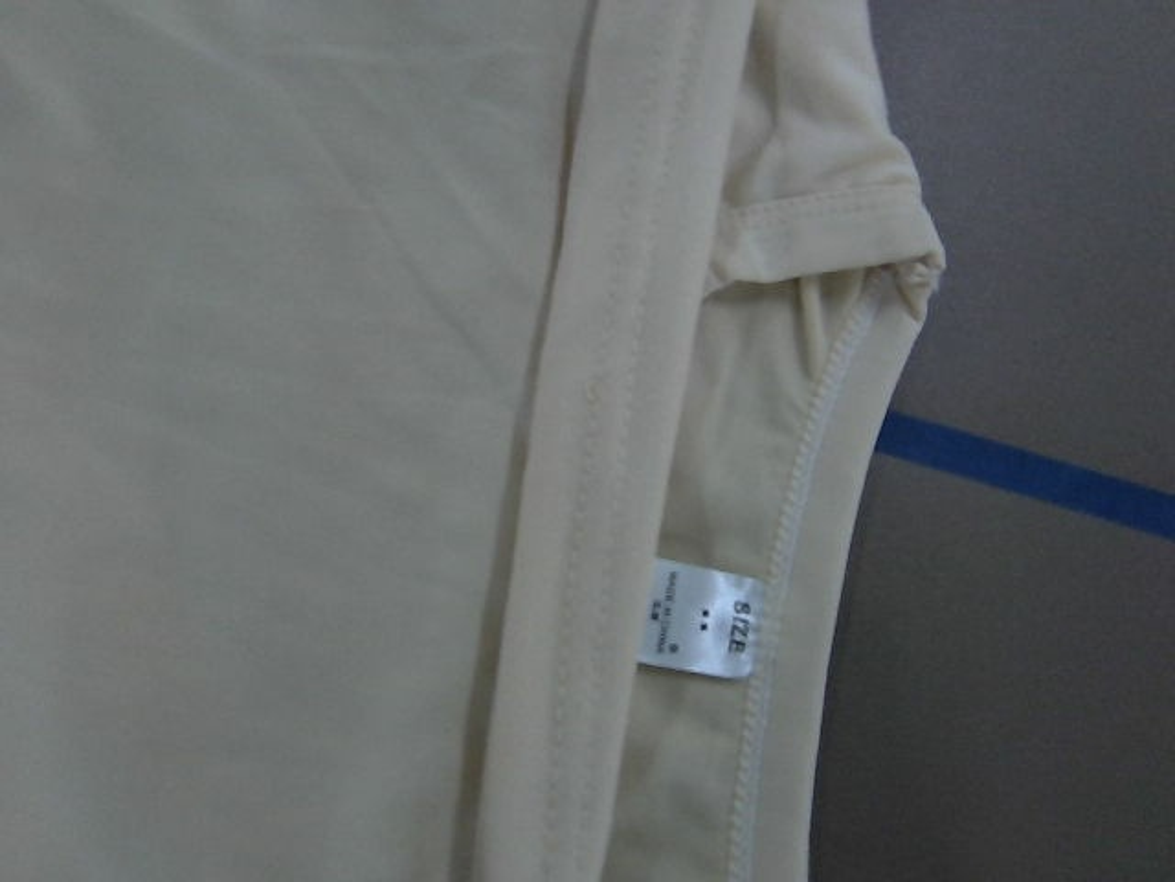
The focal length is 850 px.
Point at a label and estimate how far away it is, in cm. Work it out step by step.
Position in the image: (704, 610)
Opposite edges: (646, 610), (757, 630)
Size in the image = √((757 - 646)² + (630 - 610)²) = 113 px
Actual size ≈ 2.3 cm
Depth = focal length × actual size / size in the image = 850 × 2.3 / 113 = 17.3 cm
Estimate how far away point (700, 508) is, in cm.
17.5
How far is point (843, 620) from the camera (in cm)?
17.6
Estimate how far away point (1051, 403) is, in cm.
18.9
